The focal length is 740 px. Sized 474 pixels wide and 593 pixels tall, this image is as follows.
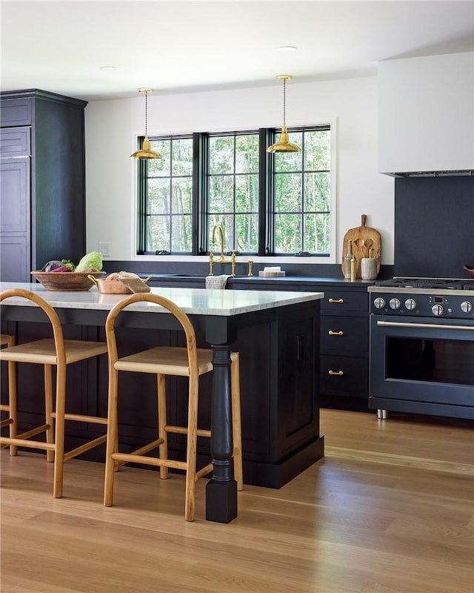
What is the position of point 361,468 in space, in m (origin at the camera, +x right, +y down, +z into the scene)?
(0.64, 0.88, 3.83)

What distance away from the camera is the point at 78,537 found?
2.87 meters

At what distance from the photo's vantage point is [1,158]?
6.39 meters

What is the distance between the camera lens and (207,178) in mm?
6449

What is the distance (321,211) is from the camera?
6039mm

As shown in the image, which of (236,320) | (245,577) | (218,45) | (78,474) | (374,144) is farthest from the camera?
(374,144)

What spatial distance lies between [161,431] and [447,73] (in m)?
3.09

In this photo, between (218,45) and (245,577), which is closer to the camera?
(245,577)

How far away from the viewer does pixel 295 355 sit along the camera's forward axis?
3.70m

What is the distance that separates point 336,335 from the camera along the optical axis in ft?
17.3

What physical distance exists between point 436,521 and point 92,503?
57.8 inches

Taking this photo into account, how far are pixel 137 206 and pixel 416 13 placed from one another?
10.7 ft

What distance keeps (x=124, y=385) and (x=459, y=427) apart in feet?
7.39

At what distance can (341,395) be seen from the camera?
5305 millimetres

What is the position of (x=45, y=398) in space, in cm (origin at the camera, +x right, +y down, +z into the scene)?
(-101, 54, 390)

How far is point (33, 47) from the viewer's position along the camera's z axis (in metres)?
4.86

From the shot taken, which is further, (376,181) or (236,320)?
(376,181)

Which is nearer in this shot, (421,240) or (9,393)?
(9,393)

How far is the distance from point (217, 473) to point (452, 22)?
115 inches

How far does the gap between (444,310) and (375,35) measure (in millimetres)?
1749

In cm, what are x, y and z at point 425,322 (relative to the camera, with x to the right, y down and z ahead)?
(121, 16, 476)

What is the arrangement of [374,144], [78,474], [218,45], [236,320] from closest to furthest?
[236,320] → [78,474] → [218,45] → [374,144]

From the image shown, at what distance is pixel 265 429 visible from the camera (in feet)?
11.5
